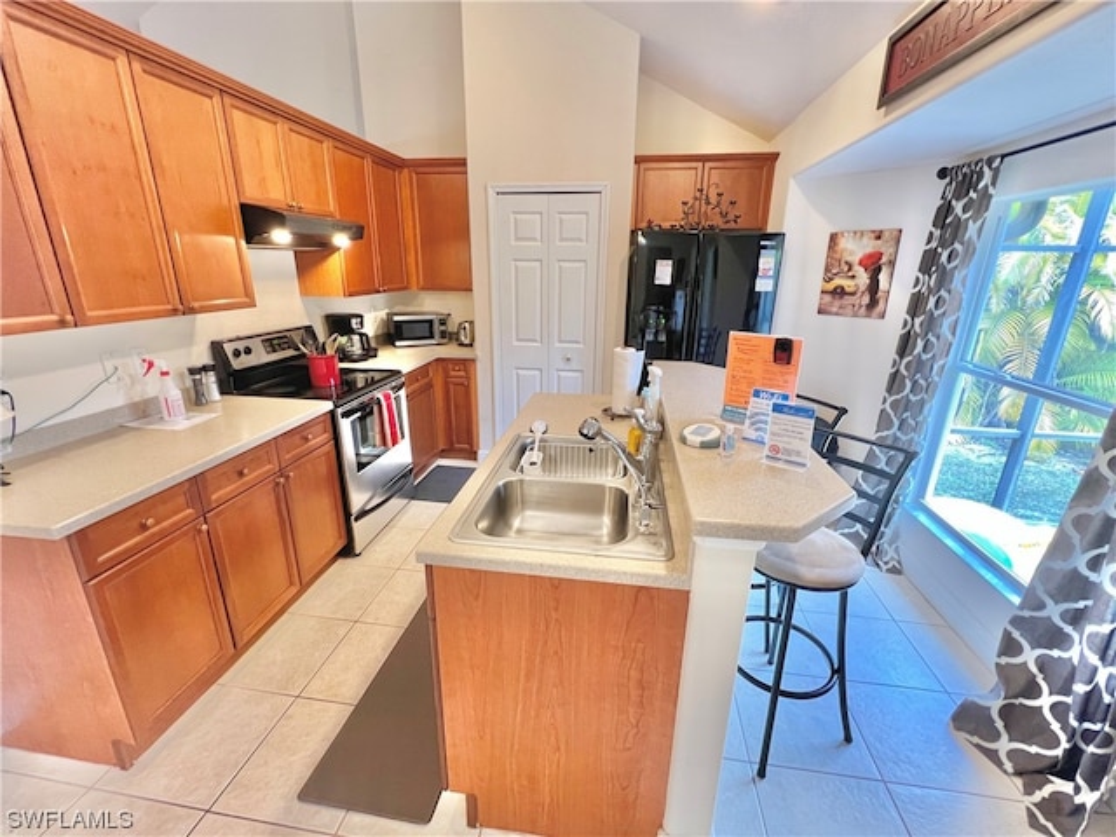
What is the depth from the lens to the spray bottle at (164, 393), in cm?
203.5
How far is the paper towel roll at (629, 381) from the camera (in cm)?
200.8
